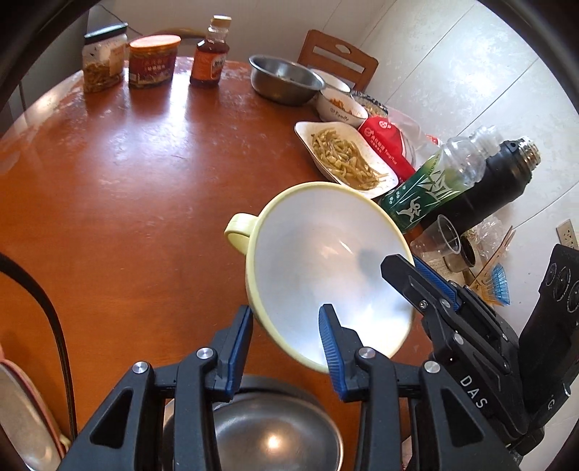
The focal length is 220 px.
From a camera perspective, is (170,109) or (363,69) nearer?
(170,109)

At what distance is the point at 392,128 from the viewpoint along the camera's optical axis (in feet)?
1.097

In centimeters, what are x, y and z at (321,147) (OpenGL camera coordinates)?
(5.4, 16.4, -31.7)

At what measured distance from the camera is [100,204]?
6.82 inches

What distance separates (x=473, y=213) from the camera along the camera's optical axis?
0.287m

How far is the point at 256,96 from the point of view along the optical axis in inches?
14.07

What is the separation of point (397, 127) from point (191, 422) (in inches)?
18.45

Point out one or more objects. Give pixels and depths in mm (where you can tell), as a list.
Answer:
- metal plate (18, 417)
- white bowl (340, 109): 340 mm
- yellow bowl (326, 261): 156 mm
- brown table (127, 181): 196 mm
- amber bottle (210, 54)

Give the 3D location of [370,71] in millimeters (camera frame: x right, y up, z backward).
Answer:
(447, 965, -828)

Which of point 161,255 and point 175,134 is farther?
point 175,134

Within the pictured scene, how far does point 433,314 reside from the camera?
98 mm

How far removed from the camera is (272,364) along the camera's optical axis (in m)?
0.185

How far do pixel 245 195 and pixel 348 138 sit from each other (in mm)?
246

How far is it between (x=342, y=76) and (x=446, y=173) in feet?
3.364

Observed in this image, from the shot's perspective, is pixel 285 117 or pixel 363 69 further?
pixel 363 69

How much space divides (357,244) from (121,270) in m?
0.206

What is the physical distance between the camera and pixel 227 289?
0.199m

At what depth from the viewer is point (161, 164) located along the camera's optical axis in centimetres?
22.2
